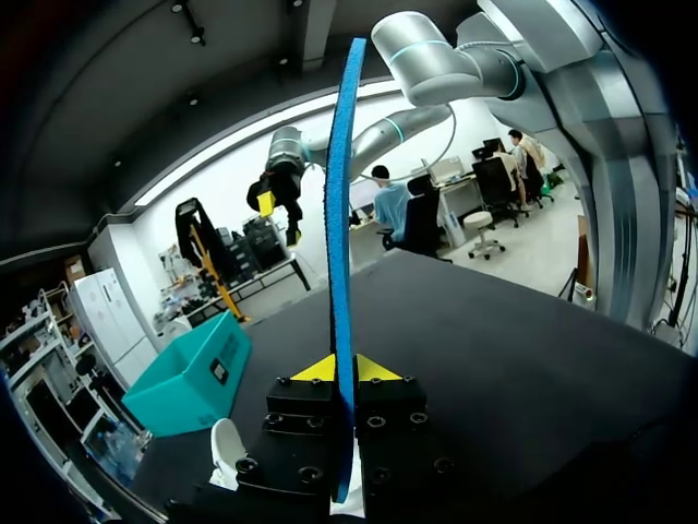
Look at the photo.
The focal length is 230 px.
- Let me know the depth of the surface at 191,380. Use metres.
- approximately 0.329 metres
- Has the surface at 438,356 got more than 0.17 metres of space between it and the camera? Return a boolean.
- true
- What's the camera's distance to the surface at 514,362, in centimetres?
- approximately 23.6 centimetres
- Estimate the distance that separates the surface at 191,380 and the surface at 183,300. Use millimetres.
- approximately 3123 millimetres
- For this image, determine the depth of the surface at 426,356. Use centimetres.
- approximately 34.5 centimetres
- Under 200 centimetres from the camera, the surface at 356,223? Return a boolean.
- false
